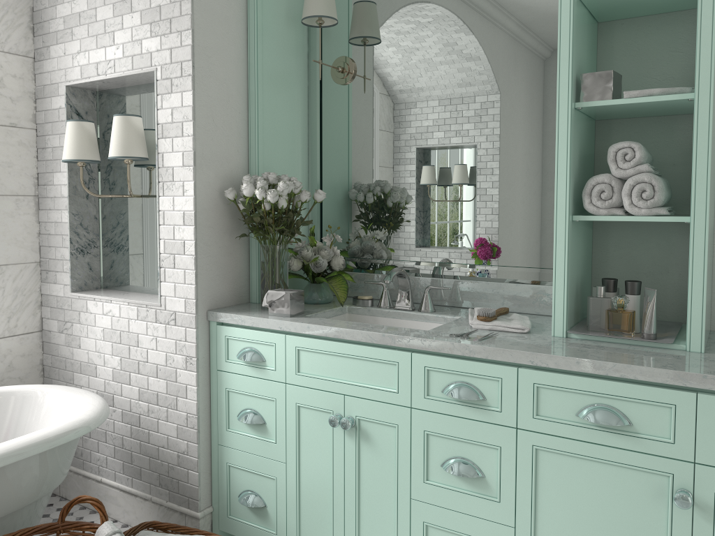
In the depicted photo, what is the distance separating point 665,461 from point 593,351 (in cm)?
39

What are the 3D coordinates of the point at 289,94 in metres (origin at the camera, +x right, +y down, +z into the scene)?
(-0.36, -0.77, 3.23)

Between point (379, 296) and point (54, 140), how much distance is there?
1.92m

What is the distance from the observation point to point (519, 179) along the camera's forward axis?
2794 mm

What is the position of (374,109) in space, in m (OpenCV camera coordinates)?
(0.09, -0.68, 3.17)

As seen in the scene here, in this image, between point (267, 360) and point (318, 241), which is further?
point (318, 241)

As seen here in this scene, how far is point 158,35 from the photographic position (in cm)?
284

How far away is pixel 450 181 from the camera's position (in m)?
2.97

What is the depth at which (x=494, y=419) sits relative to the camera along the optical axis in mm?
2156

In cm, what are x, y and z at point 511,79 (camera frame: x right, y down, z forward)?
(69, -73, 279)

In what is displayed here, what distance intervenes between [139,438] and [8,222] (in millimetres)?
1341

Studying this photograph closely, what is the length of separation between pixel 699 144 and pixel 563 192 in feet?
1.50

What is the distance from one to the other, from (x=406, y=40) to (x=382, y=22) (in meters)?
0.17

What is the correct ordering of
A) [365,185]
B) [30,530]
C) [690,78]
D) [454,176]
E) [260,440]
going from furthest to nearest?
[365,185], [454,176], [260,440], [690,78], [30,530]

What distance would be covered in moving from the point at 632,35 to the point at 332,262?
5.42ft

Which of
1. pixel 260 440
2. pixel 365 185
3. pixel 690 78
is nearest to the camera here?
pixel 690 78

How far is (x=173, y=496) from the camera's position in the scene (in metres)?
2.94

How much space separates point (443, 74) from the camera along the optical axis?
2964 millimetres

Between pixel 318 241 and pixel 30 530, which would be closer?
pixel 30 530

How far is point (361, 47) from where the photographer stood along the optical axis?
126 inches

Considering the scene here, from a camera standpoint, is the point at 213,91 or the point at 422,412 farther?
the point at 213,91

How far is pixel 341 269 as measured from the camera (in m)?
3.10

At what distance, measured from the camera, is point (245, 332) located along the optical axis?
2.75 meters
